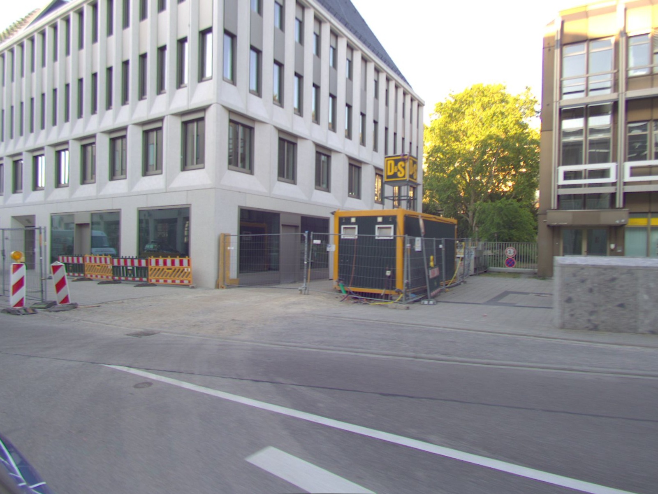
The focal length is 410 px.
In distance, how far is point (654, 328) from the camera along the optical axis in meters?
7.25

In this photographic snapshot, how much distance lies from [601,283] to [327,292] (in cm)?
826

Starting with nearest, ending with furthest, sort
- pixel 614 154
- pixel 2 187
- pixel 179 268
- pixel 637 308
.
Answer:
pixel 637 308
pixel 179 268
pixel 614 154
pixel 2 187

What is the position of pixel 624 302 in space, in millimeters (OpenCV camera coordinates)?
(5388, 978, 7481)

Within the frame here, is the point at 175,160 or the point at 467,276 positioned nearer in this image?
the point at 175,160

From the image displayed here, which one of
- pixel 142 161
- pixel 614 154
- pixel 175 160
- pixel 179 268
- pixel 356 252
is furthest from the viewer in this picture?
pixel 614 154

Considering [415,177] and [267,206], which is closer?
[415,177]

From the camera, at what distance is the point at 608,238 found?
1900 cm

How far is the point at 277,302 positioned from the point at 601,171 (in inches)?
784

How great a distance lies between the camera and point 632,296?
742cm

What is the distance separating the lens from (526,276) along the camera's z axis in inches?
905

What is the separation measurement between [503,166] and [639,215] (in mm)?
34906

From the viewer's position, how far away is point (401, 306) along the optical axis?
1118 cm

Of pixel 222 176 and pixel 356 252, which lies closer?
pixel 356 252

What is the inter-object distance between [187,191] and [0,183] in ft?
61.2

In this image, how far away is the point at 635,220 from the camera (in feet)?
61.0

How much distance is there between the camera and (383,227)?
42.7 ft

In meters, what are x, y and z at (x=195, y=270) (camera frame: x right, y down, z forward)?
(-4.97, 0.85, 15.25)

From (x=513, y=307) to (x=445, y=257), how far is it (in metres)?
3.99

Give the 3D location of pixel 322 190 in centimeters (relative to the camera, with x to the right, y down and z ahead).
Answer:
(-35, -286, 2132)

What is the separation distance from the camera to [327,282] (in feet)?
64.2

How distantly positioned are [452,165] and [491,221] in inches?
808

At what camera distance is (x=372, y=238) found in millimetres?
12890
